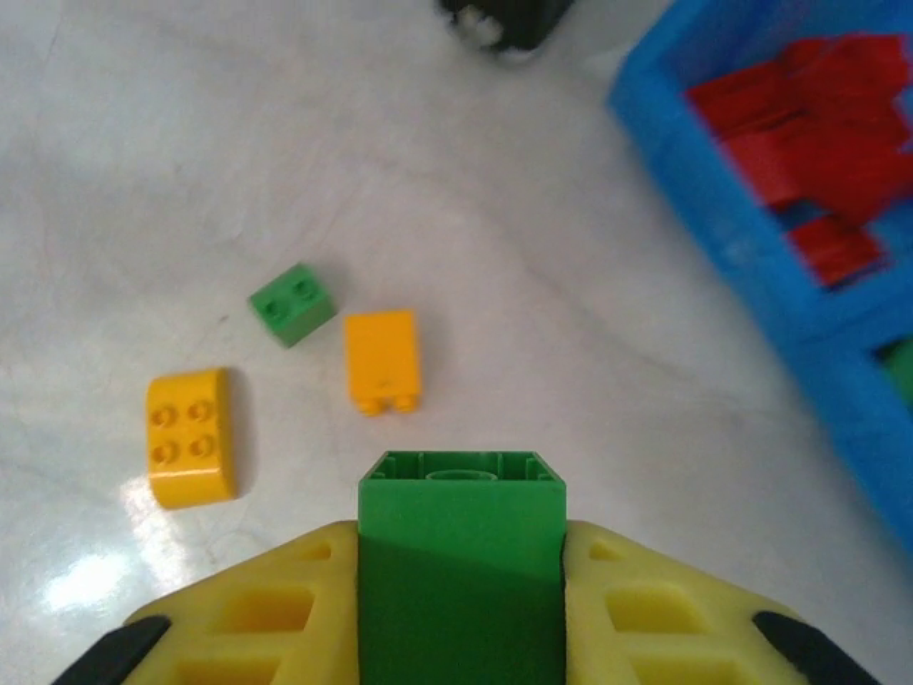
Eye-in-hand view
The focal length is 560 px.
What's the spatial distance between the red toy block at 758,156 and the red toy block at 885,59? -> ~10.8 centimetres
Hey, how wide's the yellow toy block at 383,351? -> ~3.1 centimetres
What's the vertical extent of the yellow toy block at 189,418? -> ~2.2 centimetres
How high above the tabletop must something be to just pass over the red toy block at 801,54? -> ~3.0 centimetres
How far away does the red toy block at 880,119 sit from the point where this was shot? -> ~28.1 centimetres
